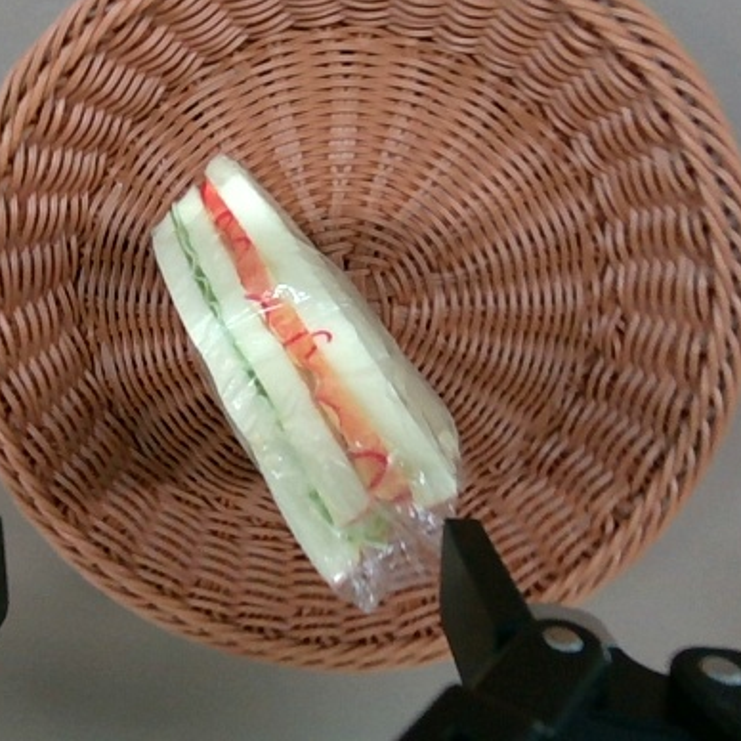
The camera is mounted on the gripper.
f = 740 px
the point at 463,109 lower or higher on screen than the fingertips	higher
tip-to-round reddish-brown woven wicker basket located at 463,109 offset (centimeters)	8.3 to the right; 10.1 up; 14.4 forward
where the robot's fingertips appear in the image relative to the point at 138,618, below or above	above
